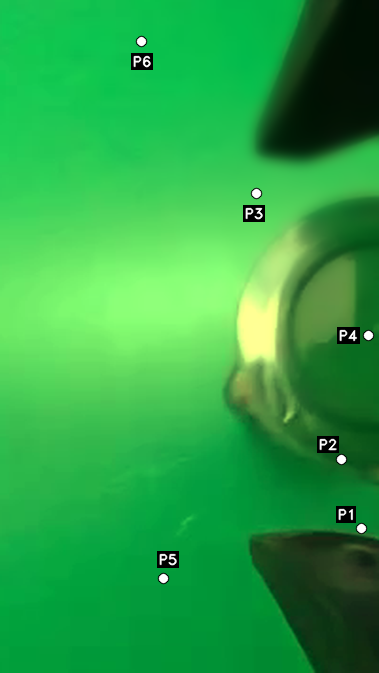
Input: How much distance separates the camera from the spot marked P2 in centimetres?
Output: approx. 9.9 cm
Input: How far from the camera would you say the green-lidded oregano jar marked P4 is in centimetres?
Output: approx. 9.8 cm
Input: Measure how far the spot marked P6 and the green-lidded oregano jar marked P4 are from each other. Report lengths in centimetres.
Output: approx. 18.3 cm
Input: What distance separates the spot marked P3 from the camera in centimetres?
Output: approx. 21.9 cm
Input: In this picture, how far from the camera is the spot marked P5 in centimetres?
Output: approx. 19.7 cm
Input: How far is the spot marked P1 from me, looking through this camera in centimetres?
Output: approx. 19.2 cm
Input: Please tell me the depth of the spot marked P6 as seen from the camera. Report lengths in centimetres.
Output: approx. 23.7 cm
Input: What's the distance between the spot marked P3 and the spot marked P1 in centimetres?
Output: approx. 11.7 cm
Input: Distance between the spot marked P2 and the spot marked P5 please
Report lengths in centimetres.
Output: approx. 12.0 cm
